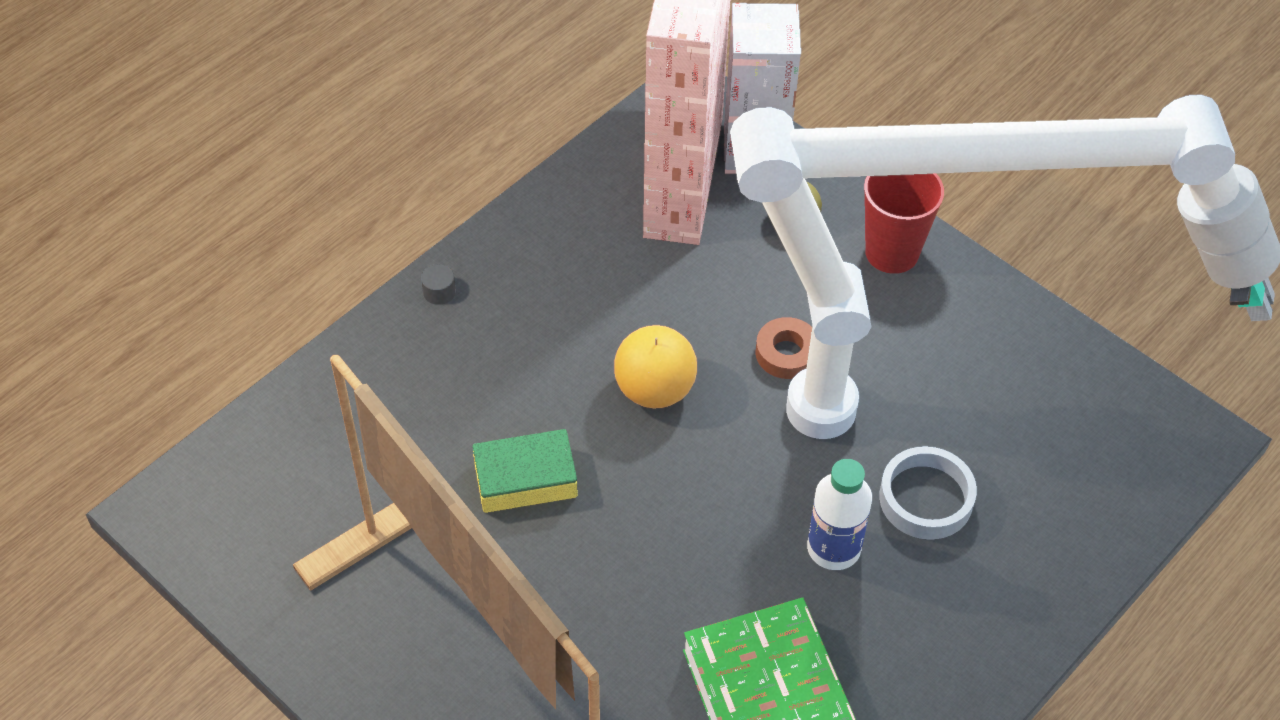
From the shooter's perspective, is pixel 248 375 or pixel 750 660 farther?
pixel 248 375

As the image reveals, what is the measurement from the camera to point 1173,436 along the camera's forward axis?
1.857 metres

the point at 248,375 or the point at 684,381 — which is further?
the point at 248,375

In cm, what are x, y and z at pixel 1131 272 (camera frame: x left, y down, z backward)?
(-75.3, -13.4, -281.7)

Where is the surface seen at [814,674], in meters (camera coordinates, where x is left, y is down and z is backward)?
(-0.157, 0.284, -1.660)

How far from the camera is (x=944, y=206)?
289.1cm

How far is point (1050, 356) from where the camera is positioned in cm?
191.3

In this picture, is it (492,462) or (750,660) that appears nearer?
(750,660)

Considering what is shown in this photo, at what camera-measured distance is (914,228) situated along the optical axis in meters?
1.900

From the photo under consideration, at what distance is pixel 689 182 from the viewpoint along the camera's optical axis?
1915 millimetres

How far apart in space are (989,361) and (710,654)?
46.5 centimetres

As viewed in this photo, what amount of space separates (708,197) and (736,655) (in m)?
0.578

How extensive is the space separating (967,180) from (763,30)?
1.077 m

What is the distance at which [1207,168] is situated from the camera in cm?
161.5

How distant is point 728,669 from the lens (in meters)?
1.663

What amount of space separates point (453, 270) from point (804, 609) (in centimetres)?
55.3

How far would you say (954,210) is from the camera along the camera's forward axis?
9.471ft
